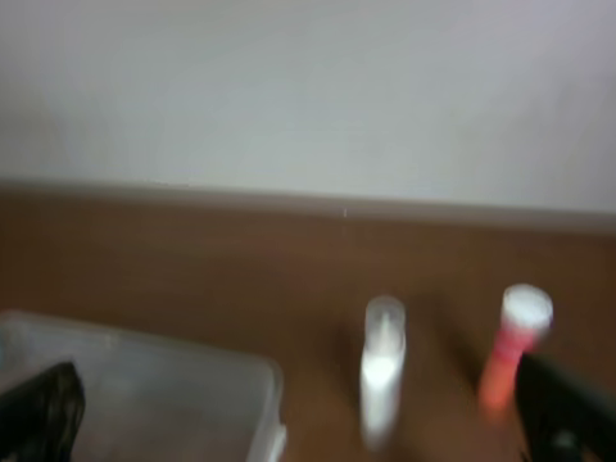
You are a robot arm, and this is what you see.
From which side of the photo should a sideways-moving cover start so that the white cap at (526, 302) stays visible longer than the white bottle at (384, 347), left or right?
Answer:
left
If a vertical crop line were drawn between the white cap at (526, 302) and the white bottle at (384, 347), which side, left or right, should you keep to retain the white cap at (526, 302)?
Answer:
right
